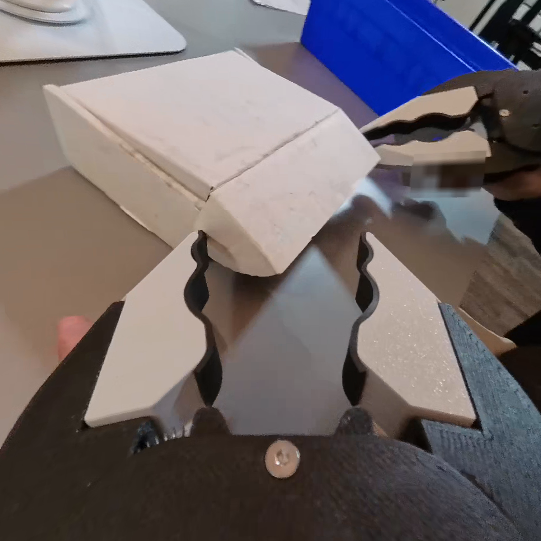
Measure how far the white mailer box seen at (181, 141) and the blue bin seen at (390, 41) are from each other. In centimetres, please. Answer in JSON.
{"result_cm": 34.6}
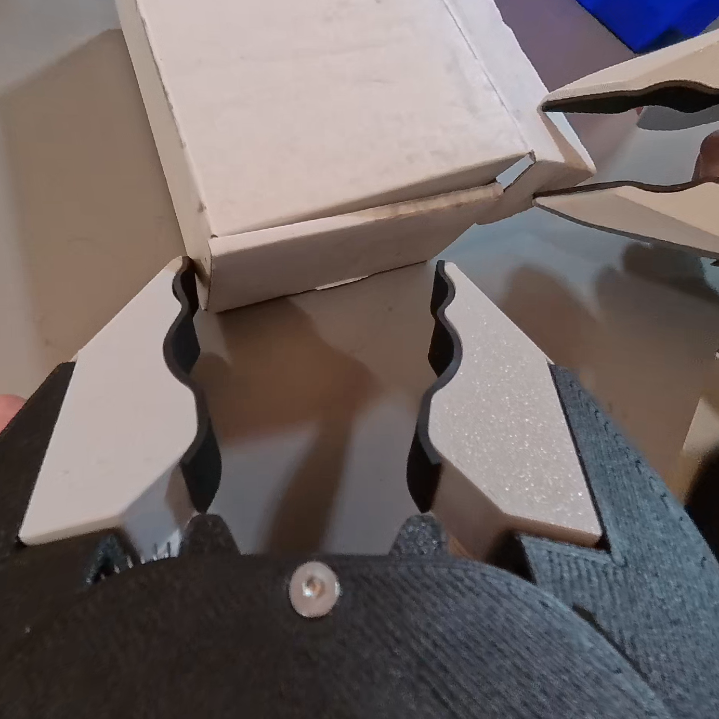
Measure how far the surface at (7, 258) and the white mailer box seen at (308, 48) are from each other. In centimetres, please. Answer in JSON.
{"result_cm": 12.7}
